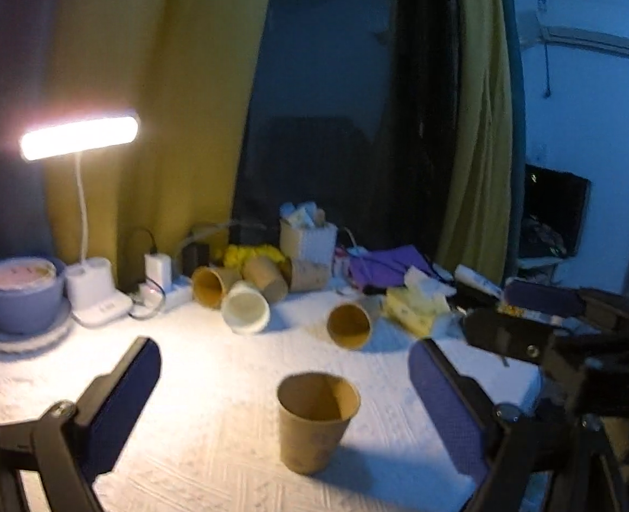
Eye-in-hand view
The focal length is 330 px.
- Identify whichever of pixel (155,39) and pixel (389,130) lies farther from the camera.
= pixel (389,130)
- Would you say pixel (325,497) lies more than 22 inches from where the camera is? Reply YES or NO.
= NO
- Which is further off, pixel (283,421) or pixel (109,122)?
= pixel (109,122)
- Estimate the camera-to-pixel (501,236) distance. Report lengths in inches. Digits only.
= 45.5
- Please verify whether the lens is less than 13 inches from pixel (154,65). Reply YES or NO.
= NO
